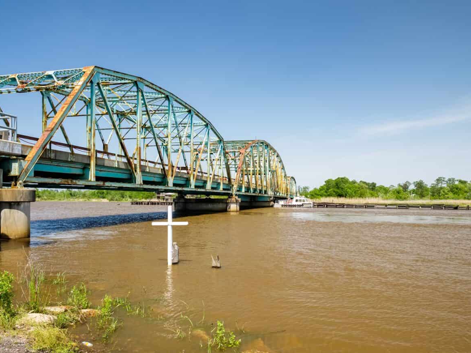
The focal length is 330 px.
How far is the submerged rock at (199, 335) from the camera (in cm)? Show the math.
Edges: (193, 330), (209, 339)
Real size ≈ 35.7 cm
Apparent size = √((209 − 193)² + (339 − 330)²) = 18 px
Depth = focal length × real size / apparent size = 330 × 35.7 / 18 = 654.5 cm
